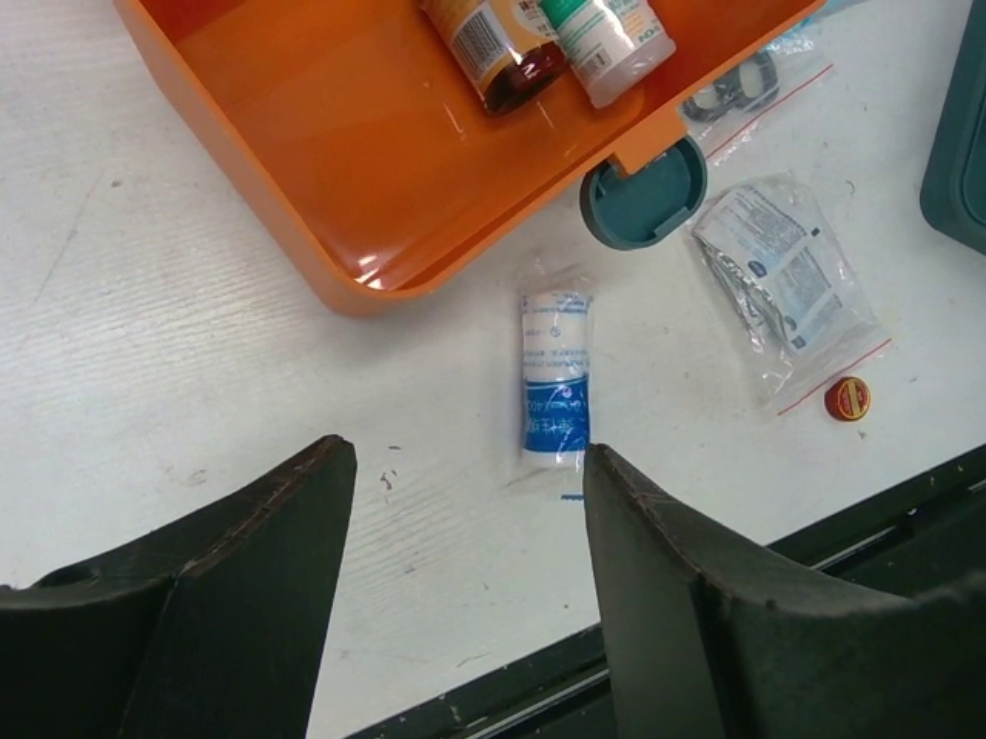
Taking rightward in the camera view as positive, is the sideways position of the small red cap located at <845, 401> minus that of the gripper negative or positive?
Positive
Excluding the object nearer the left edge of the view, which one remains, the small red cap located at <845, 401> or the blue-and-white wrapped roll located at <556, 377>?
The small red cap
